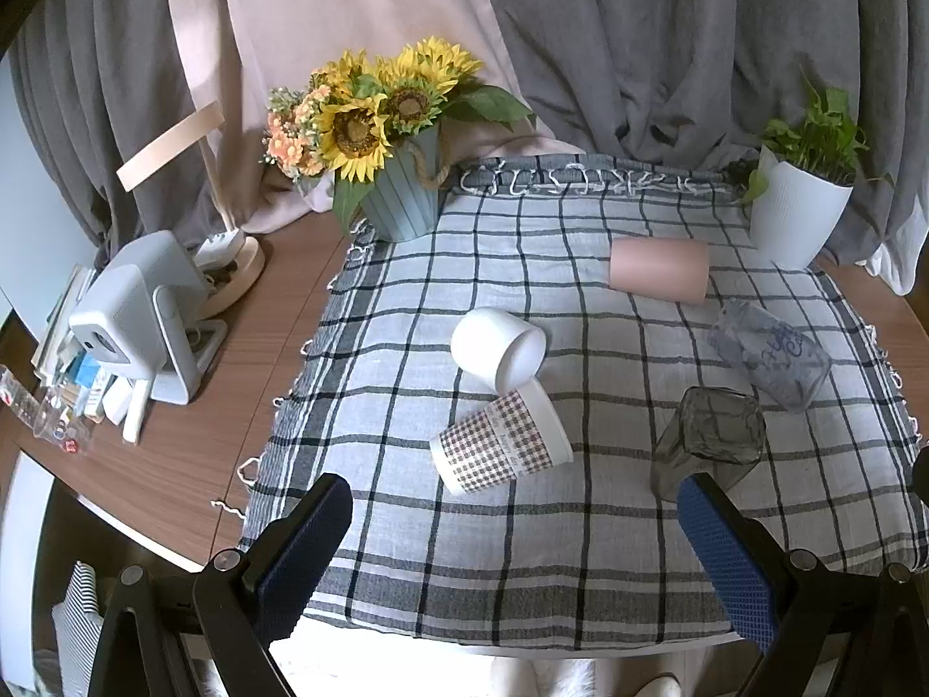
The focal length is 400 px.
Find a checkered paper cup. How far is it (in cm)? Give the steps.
Pixel: (517, 437)
Endpoints: (438, 472), (557, 417)
Span in the image = √((557 − 438)² + (472 − 417)²) = 131 px
True span ≈ 9.4 cm
Distance from the camera = focal length × true span ÷ span in the image = 400 × 9.4 ÷ 131 = 28.7 cm
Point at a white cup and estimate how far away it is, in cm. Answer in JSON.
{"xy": [495, 346], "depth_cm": 32.3}
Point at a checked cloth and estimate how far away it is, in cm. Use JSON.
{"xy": [571, 557], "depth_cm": 27.2}
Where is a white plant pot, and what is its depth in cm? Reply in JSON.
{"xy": [795, 217], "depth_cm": 39.8}
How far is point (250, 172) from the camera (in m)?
0.564
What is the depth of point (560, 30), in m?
0.389
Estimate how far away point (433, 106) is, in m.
0.341
